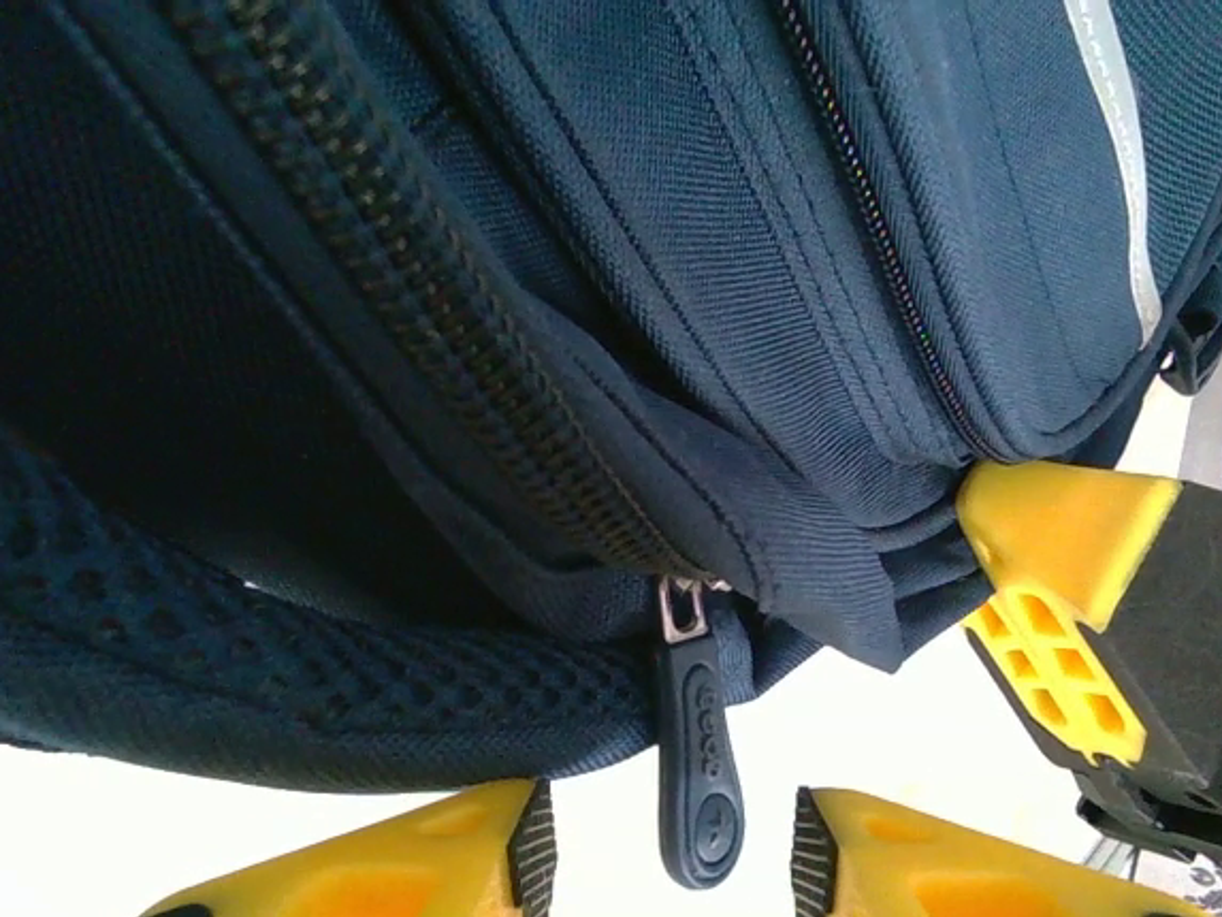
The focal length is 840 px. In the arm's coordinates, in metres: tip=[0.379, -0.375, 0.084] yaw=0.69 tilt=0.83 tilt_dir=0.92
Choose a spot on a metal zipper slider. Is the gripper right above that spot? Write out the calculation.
Metal zipper slider: at (698, 779)
Spot straight below the gripper: (604, 783)
Gap right in the image ≈ 0.010 m
Gap up in the image ≈ 0.000 m
Image right, in the arm's axes = (cos(yaw), sin(yaw)) = (cos(0.69), sin(0.69)) = (0.771, 0.637)
Image up, in the arm's axes = (-sin(yaw), cos(yaw)) = (-0.637, 0.771)
Move = gap right × image right + gap up × image up = 0.010 × (0.771, 0.637) + 0.000 × (-0.637, 0.771) = (0.008, 0.006) m
Goal = tip + move = (0.379, -0.375) + (0.008, 0.006) = (0.387, -0.369) m
Distance to move = √(0.008² + 0.006²) = 0.010 m
Lined up (within 0.02 m)? 0.010 < 0.02, so yes
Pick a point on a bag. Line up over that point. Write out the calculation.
Bag: at (504, 374)
Spot straight below the gripper: (604, 783)
Gap right in the image ≈ -0.013 m
Gap up in the image ≈ 0.051 m
Image right, in the arm's axes = (cos(yaw), sin(yaw)) = (cos(0.69), sin(0.69)) = (0.771, 0.637)
Image up, in the arm's axes = (-sin(yaw), cos(yaw)) = (-0.637, 0.771)
Move = gap right × image right + gap up × image up = -0.013 × (0.771, 0.637) + 0.051 × (-0.637, 0.771) = (-0.043, 0.031) m
Goal = tip + move = (0.379, -0.375) + (-0.043, 0.031) = (0.336, -0.344) m
Distance to move = √((-0.043)² + 0.031²) = 0.053 m
Already lined up (within 0.02 m)? 0.053 ≥ 0.02, so no
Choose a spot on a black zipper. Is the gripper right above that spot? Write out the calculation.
Black zipper: at (860, 190)
Spot straight below the gripper: (604, 783)
Gap right in the image ≈ 0.035 m
Gap up in the image ≈ 0.069 m
Image right, in the arm's axes = (cos(yaw), sin(yaw)) = (cos(0.69), sin(0.69)) = (0.771, 0.637)
Image up, in the arm's axes = (-sin(yaw), cos(yaw)) = (-0.637, 0.771)
Move = gap right × image right + gap up × image up = 0.035 × (0.771, 0.637) + 0.069 × (-0.637, 0.771) = (-0.017, 0.075) m
Goal = tip + move = (0.379, -0.375) + (-0.017, 0.075) = (0.362, -0.300) m
Distance to move = √((-0.017)² + 0.075²) = 0.077 m
Lined up (within 0.02 m)? 0.077 ≥ 0.02, so no
